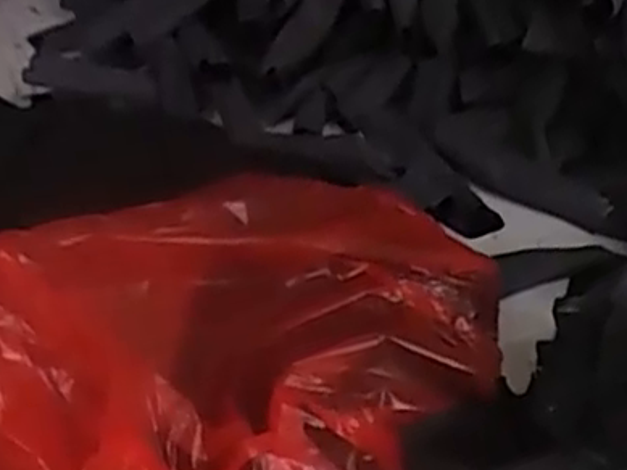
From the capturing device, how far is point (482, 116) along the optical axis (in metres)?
0.834

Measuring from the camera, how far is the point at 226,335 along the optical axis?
0.561 metres

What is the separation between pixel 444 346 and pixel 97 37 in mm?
618

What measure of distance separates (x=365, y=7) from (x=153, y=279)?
40.8 cm

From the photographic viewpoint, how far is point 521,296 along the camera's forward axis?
0.664 meters

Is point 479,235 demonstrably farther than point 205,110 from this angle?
No

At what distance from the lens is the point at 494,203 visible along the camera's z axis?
775mm

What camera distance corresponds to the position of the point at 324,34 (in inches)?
34.84

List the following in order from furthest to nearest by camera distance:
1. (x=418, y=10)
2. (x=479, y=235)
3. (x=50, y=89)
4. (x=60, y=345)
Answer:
(x=50, y=89) > (x=418, y=10) > (x=479, y=235) > (x=60, y=345)

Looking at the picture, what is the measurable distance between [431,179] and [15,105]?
0.419 metres

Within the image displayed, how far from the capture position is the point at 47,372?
0.451 meters

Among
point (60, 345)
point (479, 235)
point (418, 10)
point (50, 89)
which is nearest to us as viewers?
point (60, 345)

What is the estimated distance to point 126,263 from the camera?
1.654ft

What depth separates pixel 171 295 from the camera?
21.56 inches

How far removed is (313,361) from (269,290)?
83mm

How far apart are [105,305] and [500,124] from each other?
0.425m

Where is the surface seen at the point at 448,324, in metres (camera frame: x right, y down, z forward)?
(0.082, 0.055, 0.585)

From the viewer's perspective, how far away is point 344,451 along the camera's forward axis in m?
0.510

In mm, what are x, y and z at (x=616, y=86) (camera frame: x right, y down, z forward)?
(215, -105, 695)

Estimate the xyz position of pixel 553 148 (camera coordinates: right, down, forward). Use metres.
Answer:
(0.192, -0.068, 0.779)

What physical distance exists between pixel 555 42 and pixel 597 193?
0.123m

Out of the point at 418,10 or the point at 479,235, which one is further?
the point at 418,10

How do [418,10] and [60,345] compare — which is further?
[418,10]
